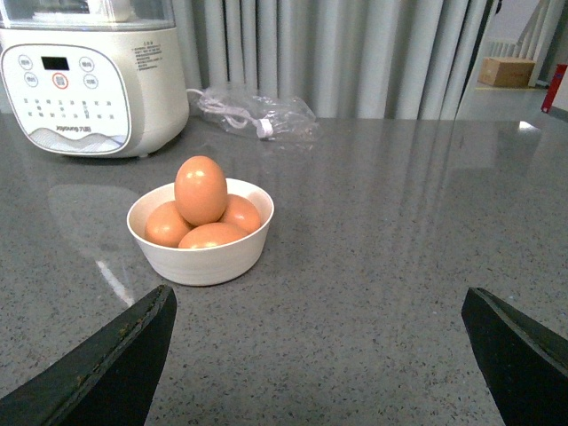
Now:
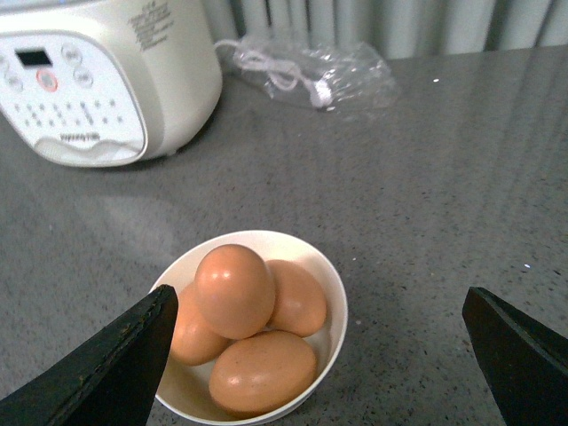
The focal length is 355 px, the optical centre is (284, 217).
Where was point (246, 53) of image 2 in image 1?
[208, 100]
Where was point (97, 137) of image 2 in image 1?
[88, 130]
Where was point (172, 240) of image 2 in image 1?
hidden
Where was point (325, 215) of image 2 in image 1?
hidden
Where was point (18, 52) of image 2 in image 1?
[43, 58]
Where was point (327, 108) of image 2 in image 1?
[269, 138]
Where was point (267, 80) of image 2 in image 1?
[223, 118]
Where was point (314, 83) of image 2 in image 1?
[260, 120]
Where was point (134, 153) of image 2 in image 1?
[116, 146]
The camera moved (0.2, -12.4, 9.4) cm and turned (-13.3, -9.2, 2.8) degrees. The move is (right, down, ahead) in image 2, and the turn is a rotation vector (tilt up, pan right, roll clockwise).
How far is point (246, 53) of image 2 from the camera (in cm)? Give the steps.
Match in image 1: (208, 100)
Lens distortion: small
With the camera's turn undone = (208, 100) rotated by (13.3, 9.2, -2.8) degrees = (253, 6)
Parallax in y = 6 - 53 = -47 px
Pixels from centre = 6 - 217 = -211 px
Depth = (focal length × move down - pixels from centre × move ahead) / parallax = (355 × (-12.4) - (-211) × 9.4) / (-47) = (-4402 - (-1983.4)) / (-47) = -2418.6 / (-47) = 51.5 cm
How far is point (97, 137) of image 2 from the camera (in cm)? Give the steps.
Match in image 1: (88, 130)
Lens distortion: small
With the camera's turn undone = (88, 130) rotated by (13.3, 9.2, -2.8) degrees = (139, 55)
Parallax in y = 55 - 137 = -82 px
Pixels from centre = 55 - 217 = -162 px
Depth = (focal length × move down - pixels from centre × move ahead) / parallax = (355 × (-12.4) - (-162) × 9.4) / (-82) = (-4402 - (-1522.8)) / (-82) = -2879.2 / (-82) = 35.1 cm
